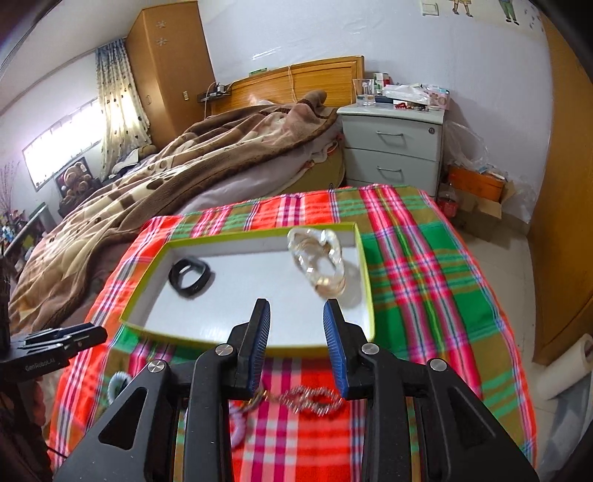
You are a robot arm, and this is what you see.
checking depth order, the point at [272, 101] or the point at [448, 108] nearer the camera?

The point at [448, 108].

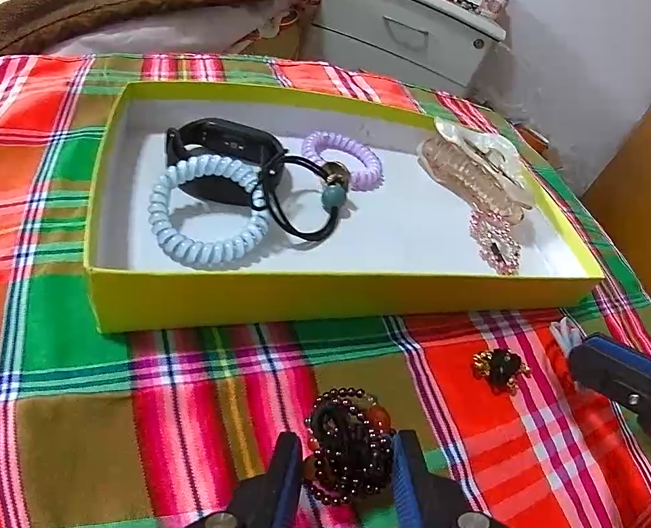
checking depth order, the point at [145, 456] or the point at [352, 268] nearer the camera?

The point at [145, 456].

